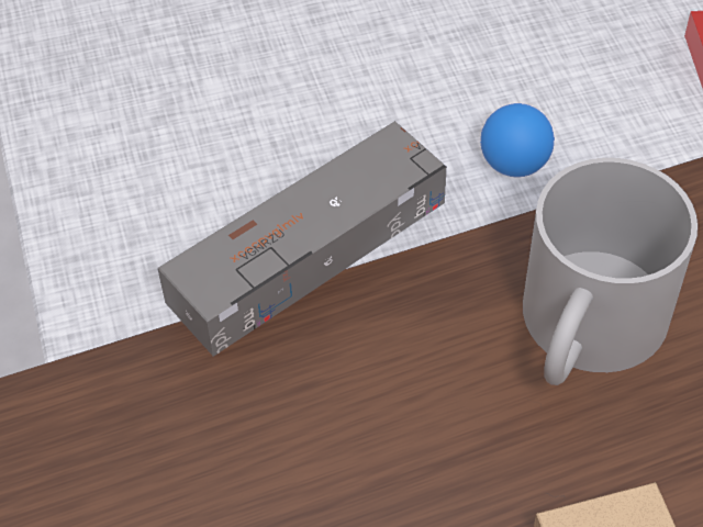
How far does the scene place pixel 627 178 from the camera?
0.704 m

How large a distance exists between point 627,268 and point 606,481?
13.2 cm

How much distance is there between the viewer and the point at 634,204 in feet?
2.355

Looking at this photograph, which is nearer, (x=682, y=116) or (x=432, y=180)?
(x=432, y=180)

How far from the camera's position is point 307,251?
2.374 ft

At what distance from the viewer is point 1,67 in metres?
0.857

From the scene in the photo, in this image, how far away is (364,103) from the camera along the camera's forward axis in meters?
0.834

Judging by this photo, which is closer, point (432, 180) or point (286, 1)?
point (432, 180)

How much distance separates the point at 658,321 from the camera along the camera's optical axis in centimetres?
69.1

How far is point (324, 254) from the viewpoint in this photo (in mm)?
732

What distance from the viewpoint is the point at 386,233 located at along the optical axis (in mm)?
762

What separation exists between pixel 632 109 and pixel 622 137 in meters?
0.025

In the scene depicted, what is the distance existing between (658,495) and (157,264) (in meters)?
0.302

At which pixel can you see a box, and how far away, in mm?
[302,236], 730 mm

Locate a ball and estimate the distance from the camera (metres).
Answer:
(517, 139), 0.765 metres

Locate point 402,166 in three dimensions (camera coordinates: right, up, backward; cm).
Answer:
(2.8, 5.4, -75.8)

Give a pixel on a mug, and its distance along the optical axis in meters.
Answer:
(611, 240), 0.748 meters

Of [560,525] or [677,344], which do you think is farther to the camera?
[677,344]

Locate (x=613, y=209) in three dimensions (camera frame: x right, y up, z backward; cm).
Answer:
(14.1, 2.9, -72.6)

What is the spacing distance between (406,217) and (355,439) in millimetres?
140
